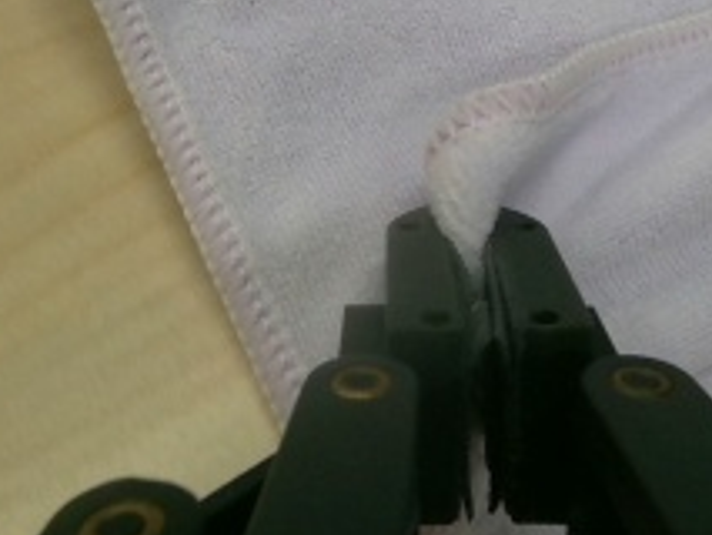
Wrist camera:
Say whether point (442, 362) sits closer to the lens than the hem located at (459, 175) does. yes
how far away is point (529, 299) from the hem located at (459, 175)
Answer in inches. It's about 1.2 inches.
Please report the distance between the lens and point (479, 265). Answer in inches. 3.9 inches, roughly.
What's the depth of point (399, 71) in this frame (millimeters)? About 121 millimeters.
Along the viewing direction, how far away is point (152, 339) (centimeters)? Looks like 11.2 centimeters.
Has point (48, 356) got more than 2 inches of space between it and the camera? yes
